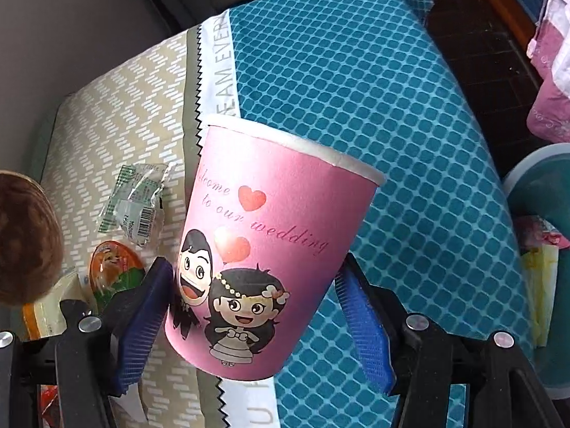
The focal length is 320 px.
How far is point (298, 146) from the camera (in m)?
0.084
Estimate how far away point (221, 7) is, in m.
0.963
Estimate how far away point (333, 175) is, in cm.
8.5
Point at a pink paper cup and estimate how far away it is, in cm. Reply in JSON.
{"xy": [278, 206], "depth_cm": 8.6}
